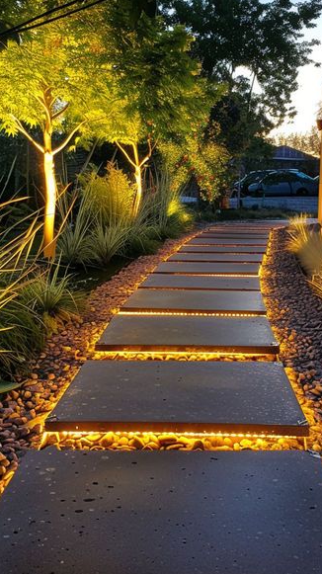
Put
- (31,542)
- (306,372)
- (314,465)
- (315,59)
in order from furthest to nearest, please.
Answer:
1. (315,59)
2. (306,372)
3. (314,465)
4. (31,542)

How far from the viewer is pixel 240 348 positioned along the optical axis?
362cm

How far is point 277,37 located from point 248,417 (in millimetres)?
20721

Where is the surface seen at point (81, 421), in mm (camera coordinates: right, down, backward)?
(-330, 559, -2470)

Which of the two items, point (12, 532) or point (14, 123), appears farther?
point (14, 123)

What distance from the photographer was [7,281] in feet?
13.6

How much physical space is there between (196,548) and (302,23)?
889 inches

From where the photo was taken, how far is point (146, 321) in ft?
14.0

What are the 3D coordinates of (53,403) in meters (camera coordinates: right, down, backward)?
(-0.53, 0.58, -2.95)

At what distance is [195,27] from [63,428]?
65.4ft

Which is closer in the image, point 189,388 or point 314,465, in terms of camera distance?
point 314,465

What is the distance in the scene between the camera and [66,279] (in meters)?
5.21

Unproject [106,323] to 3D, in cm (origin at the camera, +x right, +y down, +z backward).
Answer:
(-41, 28, -450)

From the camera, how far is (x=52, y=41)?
18.3 feet

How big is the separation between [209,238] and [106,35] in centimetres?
574

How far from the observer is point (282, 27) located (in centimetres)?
2080

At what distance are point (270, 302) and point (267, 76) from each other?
18472 mm

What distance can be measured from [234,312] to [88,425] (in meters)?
2.34

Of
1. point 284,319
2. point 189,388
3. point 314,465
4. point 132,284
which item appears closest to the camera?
point 314,465

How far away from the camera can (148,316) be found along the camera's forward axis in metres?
4.46

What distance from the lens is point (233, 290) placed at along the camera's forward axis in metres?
5.49

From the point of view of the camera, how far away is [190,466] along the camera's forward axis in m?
2.13

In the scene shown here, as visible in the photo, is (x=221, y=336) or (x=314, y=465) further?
(x=221, y=336)
